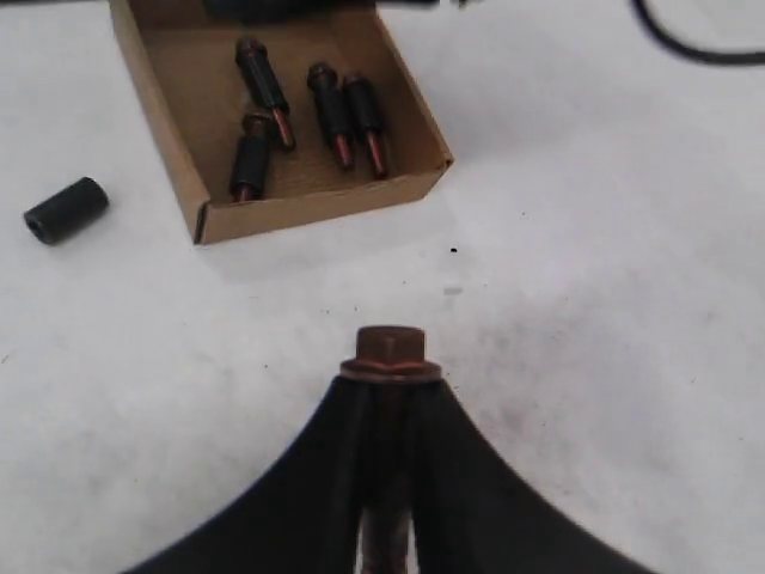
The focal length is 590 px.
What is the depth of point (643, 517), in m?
0.35
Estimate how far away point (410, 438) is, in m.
0.11
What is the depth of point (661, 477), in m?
0.37
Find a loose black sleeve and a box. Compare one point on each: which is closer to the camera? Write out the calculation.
Loose black sleeve: at (67, 211), depth ≈ 30.3 cm
Box: at (314, 211), depth ≈ 34.7 cm
Depths: 30.3 < 34.7
Closer: loose black sleeve
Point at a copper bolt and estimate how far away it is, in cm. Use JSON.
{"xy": [391, 348], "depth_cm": 11.0}
